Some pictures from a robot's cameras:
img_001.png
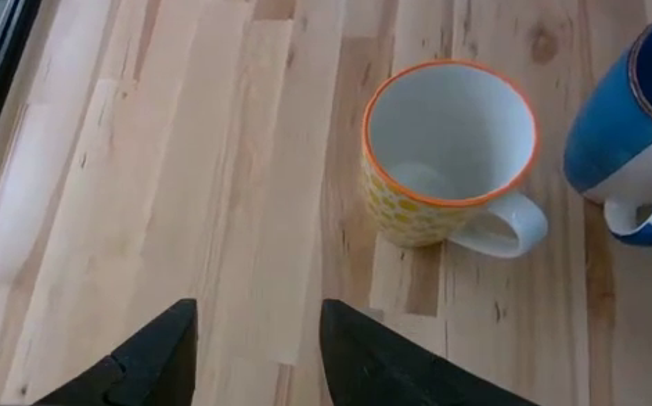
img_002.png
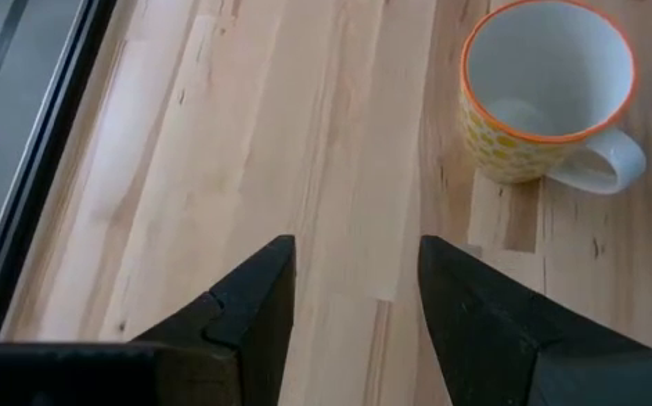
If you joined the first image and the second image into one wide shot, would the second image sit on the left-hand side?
yes

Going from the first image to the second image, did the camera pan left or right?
left

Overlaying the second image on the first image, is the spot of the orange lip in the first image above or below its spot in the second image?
below

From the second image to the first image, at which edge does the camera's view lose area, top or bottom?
bottom

